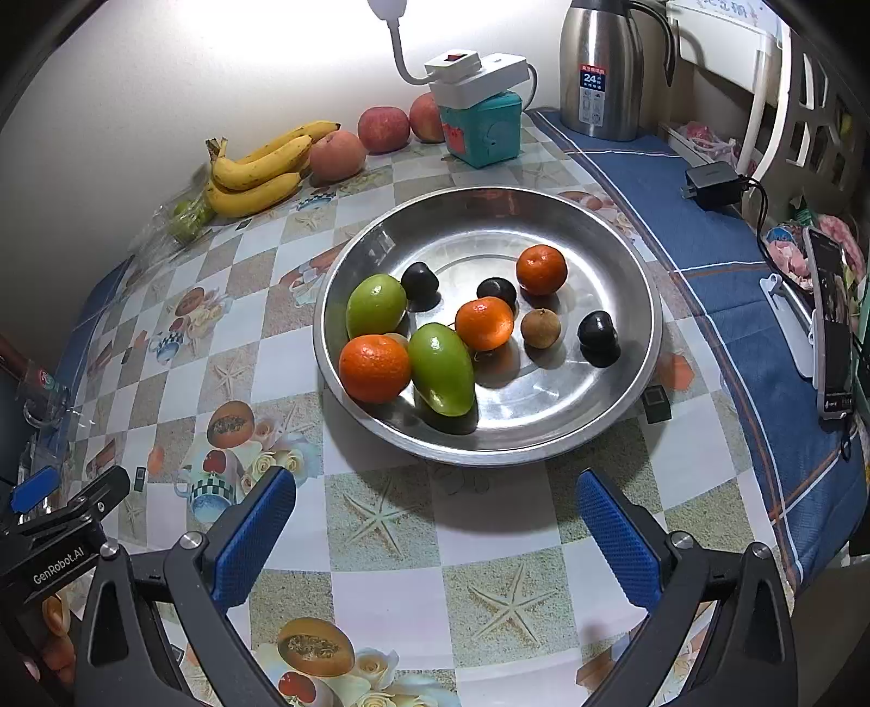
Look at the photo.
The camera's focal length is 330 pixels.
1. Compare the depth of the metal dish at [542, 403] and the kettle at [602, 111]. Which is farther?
Out of the metal dish at [542, 403] and the kettle at [602, 111], the one further from the camera is the kettle.
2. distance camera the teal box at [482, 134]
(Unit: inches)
From where the picture was taken, the teal box at [482, 134] is about 11.3 inches away.
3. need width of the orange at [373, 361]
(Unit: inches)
To grasp the orange at [373, 361], the gripper must open about 1.5 inches.
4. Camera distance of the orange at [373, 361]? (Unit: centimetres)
The orange at [373, 361] has a depth from the camera of 16.9 centimetres.
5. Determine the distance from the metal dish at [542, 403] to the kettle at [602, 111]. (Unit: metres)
The real-world distance between the metal dish at [542, 403] and the kettle at [602, 111] is approximately 0.434 metres.
